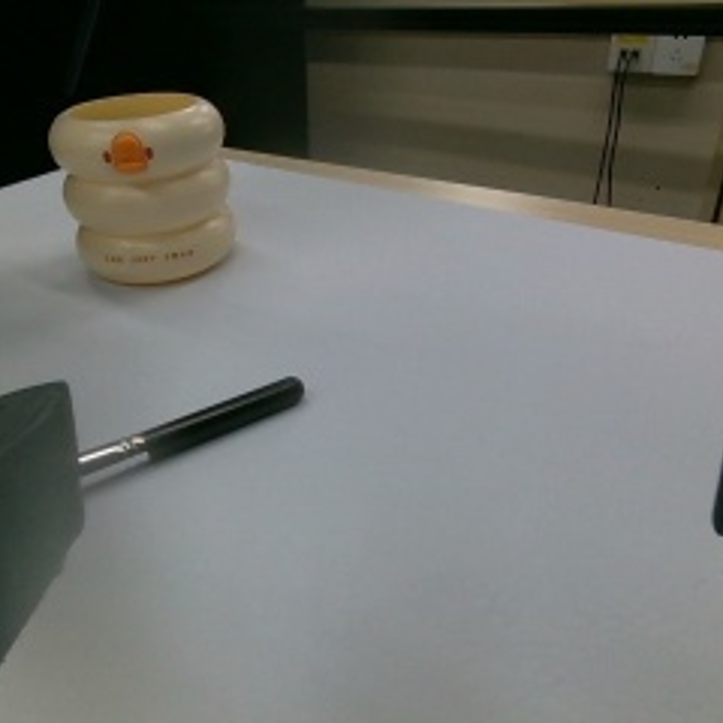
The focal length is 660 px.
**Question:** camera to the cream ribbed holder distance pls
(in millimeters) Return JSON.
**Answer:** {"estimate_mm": 354}

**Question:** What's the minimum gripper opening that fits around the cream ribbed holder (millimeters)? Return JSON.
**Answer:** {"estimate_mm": 97}

